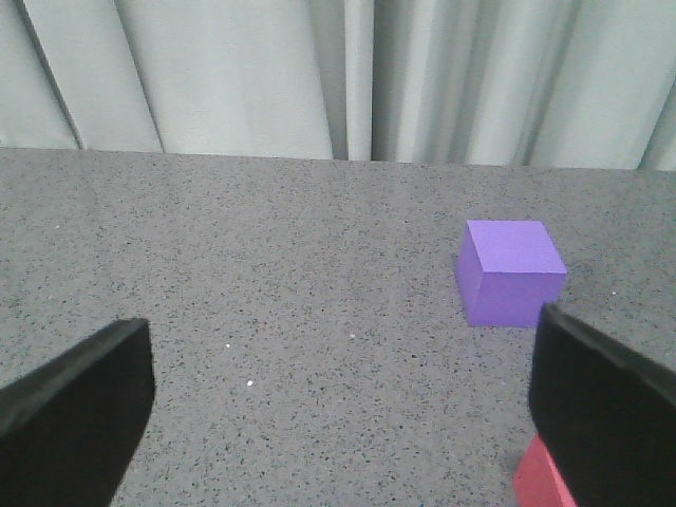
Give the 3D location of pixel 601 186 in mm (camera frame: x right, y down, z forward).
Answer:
(286, -47, 568)

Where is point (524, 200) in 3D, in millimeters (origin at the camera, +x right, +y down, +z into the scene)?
(194, -31, 544)

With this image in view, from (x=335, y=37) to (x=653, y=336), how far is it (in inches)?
15.65

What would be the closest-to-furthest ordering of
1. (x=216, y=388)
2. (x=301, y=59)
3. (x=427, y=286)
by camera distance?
(x=216, y=388) → (x=427, y=286) → (x=301, y=59)

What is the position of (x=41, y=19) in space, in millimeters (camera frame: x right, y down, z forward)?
(-284, -201, 499)

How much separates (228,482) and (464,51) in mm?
474

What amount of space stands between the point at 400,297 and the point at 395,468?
0.144m

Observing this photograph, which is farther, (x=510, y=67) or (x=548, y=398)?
(x=510, y=67)

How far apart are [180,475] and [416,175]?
382 millimetres

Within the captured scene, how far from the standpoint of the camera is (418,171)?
1.915 ft

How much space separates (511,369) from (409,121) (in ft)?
1.013

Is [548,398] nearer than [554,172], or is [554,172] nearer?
[548,398]

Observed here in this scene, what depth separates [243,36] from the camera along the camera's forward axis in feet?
1.707

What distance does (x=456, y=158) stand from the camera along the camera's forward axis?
2.071 feet

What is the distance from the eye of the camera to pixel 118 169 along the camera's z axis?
573 millimetres

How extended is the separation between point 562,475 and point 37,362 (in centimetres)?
38.9

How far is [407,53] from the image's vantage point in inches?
21.47

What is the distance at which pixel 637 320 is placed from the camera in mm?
419

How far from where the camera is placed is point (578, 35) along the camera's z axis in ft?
1.796

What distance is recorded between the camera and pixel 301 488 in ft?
1.020

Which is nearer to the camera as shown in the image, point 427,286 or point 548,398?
point 548,398

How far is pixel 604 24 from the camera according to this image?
51.8 centimetres

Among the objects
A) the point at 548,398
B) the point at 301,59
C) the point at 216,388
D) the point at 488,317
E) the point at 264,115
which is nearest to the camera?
the point at 548,398
